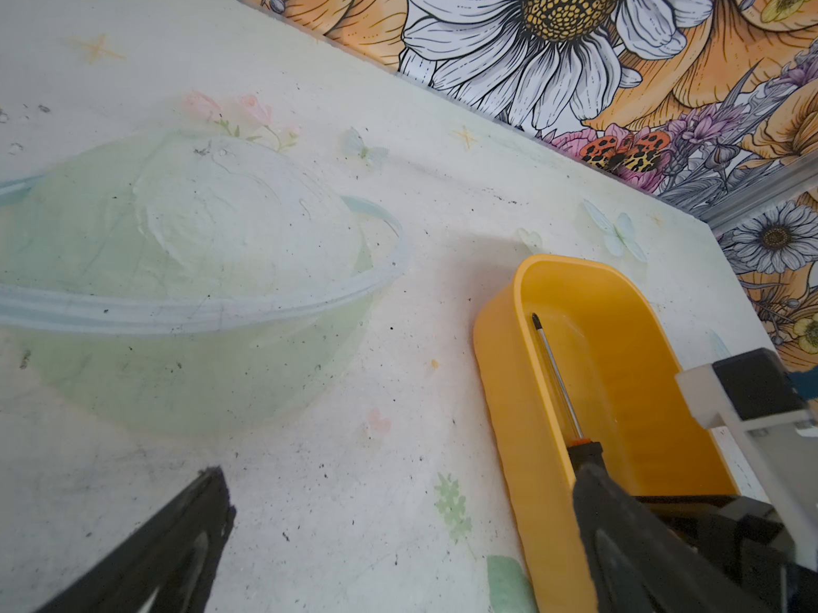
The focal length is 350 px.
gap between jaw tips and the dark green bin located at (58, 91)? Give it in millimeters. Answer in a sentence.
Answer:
No dark green bin in view, so I can't say.
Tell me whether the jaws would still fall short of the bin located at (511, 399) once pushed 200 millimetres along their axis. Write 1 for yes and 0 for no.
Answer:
0
